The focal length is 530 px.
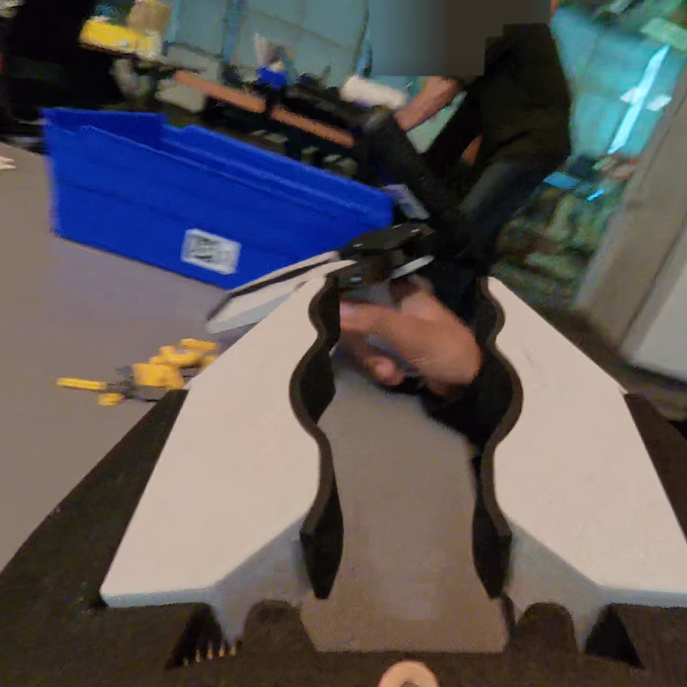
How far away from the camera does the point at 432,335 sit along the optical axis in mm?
364

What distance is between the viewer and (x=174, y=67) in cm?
393.9

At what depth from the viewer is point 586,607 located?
6.1 cm

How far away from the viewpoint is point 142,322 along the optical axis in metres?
0.406

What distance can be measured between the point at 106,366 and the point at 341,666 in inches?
12.67

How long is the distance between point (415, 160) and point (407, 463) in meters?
0.197

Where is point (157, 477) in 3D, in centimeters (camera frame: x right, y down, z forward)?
(-2.6, 1.9, 8.2)

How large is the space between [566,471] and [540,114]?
2.072m

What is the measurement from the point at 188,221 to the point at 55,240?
4.56 inches

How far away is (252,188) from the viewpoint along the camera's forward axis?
445mm

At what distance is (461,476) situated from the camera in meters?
0.336

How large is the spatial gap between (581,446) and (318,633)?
17.5 cm

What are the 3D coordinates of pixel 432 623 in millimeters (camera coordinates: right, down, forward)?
(41, 123, 232)

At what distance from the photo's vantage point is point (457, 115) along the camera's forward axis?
2039 millimetres

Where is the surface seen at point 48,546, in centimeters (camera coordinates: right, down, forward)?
(-3.6, 2.6, 7.4)

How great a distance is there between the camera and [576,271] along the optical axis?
4.440 metres

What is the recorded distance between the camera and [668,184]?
320.5 centimetres
